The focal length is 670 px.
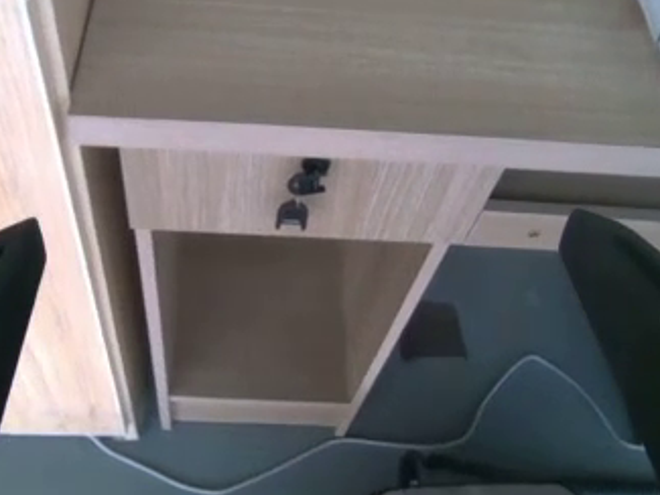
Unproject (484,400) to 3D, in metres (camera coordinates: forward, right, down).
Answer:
(1.106, 0.242, 0.247)

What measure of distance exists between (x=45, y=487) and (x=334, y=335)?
0.470 meters

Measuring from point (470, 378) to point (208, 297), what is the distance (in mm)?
453

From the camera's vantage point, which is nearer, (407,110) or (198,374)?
(407,110)

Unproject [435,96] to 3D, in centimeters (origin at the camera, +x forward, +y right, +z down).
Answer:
(47.3, 7.0, -10.3)

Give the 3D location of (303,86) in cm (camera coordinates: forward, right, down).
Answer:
(45.7, -1.9, -10.9)

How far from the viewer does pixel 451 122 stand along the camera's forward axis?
459 millimetres

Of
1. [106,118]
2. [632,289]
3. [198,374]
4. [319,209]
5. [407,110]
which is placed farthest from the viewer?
[198,374]

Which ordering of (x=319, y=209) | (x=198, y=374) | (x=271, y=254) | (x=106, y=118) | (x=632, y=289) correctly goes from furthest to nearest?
(x=271, y=254) > (x=198, y=374) > (x=319, y=209) > (x=106, y=118) > (x=632, y=289)

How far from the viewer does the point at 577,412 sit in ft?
3.690

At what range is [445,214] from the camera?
21.19 inches

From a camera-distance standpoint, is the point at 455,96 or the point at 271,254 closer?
the point at 455,96

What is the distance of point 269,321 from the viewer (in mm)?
981

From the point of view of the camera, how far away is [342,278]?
3.378ft

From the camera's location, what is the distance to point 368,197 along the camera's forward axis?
51.1 cm

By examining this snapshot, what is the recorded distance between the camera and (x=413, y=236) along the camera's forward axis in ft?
1.832

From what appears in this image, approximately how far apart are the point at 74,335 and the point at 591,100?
1.617 feet

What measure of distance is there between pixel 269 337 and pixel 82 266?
46.4 centimetres

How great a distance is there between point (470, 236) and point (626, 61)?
171 mm

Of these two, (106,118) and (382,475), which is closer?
(106,118)

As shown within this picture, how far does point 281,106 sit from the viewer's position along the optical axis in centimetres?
44.0

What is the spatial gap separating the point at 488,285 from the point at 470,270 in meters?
0.040

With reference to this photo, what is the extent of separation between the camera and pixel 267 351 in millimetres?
952
